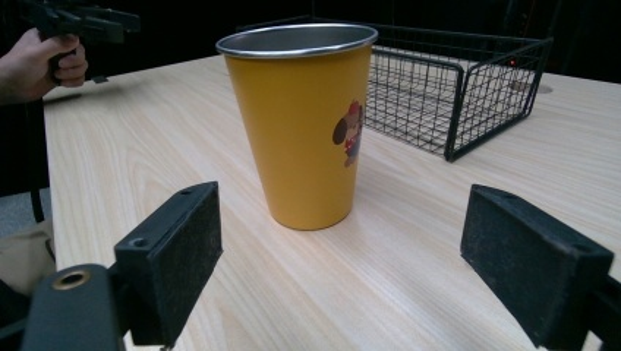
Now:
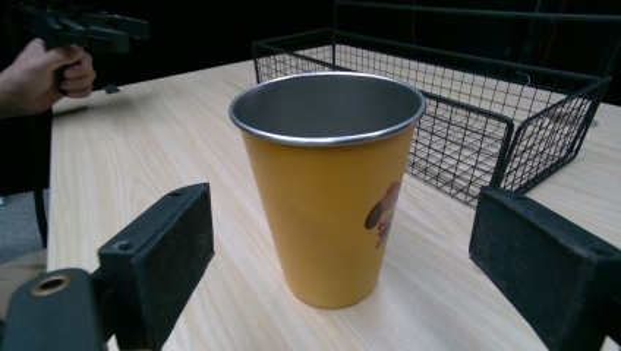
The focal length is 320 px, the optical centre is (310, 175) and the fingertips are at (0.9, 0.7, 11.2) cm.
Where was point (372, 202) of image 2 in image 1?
[337, 117]
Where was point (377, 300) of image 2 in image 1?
[351, 223]
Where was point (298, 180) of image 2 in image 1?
[274, 94]
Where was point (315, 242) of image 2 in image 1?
[292, 157]
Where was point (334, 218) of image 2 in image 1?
[307, 131]
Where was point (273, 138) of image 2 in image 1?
[252, 54]
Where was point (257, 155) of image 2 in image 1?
[238, 78]
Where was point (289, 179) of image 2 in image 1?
[267, 94]
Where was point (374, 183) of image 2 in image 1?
[337, 98]
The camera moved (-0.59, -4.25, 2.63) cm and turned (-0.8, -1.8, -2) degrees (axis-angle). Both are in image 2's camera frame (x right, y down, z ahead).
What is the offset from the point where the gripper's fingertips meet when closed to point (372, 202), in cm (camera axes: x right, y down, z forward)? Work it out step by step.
In image 1: (337, 117)
Lens distortion: small
Corrected for the turn = (337, 117) rotated by (0.8, 1.8, 2) degrees = (349, 113)
Parallax in y = 113 - 202 = -89 px
Pixels from centre = 113 - 175 = -62 px
Depth = (focal length · move down - pixels from centre · move ahead) / parallax = (320 · (-4.25) - (-62) · 2.63) / (-89) = (-1360 - (-163.06)) / (-89) = -1196.94 / (-89) = 13.4 cm
Right of the camera = (x - centre x) · depth / focal length = (372 - 310) · 13.4 / 320 = 2.6 cm
Down from the camera = (y - centre y) · depth / focal length = (202 - 175) · 13.4 / 320 = 1.1 cm
From the fingertips = (right, down, depth) - fingertips = (2.6, 1.1, 13.4) - (0.9, 0.7, 11.2) = (1.7, 0.4, 2.2) cm
Between the fingers? no
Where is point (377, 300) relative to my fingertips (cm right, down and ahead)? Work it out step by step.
In image 1: (351, 223)
Lens distortion: small
Corrected for the turn = (351, 223) rotated by (0.8, 1.8, 2) degrees = (360, 220)
Parallax in y = 220 - 300 = -80 px
Pixels from centre = 220 - 175 = 45 px
Depth = (focal length · move down - pixels from centre · move ahead) / parallax = (320 · (-4.25) - 45 · 2.63) / (-80) = (-1360 - 118.35) / (-80) = -1478.35 / (-80) = 18.5 cm
Right of the camera = (x - centre x) · depth / focal length = (377 - 310) · 18.5 / 320 = 3.9 cm
Down from the camera = (y - centre y) · depth / focal length = (300 - 175) · 18.5 / 320 = 7.2 cm
From the fingertips = (right, down, depth) - fingertips = (3.9, 7.2, 18.5) - (0.9, 0.7, 11.2) = (3.0, 6.5, 7.3) cm
Between the fingers? no
